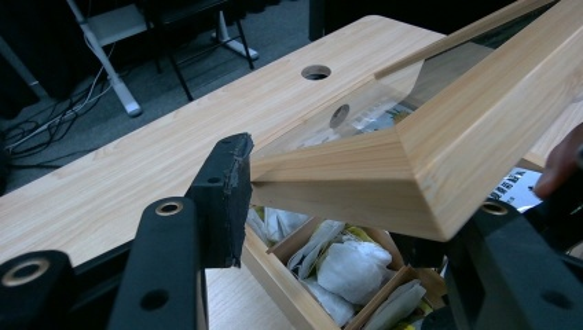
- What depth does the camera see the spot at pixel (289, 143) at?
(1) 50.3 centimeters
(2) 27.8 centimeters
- 2
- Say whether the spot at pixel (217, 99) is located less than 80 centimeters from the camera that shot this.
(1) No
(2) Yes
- 2
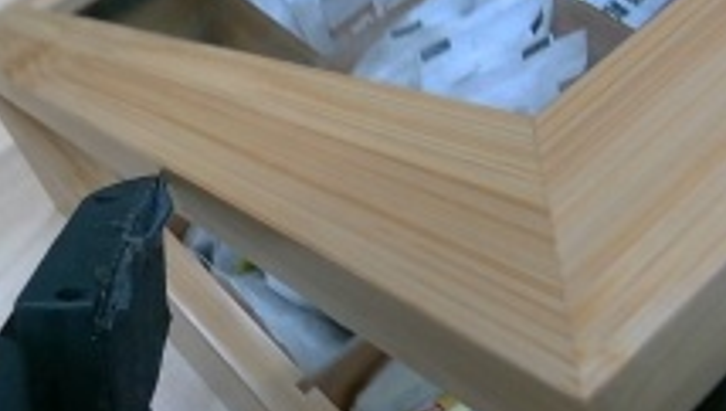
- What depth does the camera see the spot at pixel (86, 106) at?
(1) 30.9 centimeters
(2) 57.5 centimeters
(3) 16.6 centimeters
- 3
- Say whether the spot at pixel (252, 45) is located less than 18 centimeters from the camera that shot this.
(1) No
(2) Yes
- 1
